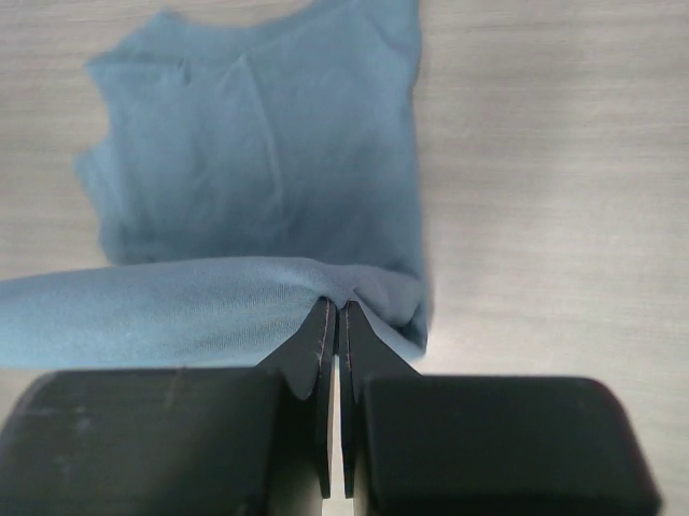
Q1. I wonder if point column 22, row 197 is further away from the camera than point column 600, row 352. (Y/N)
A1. Y.

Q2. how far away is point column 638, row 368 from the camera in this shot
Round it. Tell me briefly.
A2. Looks like 28 centimeters.

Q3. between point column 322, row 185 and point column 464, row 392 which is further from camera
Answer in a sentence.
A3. It would be point column 322, row 185.

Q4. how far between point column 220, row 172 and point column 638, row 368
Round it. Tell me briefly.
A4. Just about 33 centimeters.

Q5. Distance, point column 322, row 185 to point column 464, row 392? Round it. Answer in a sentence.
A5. I'd say 28 centimeters.

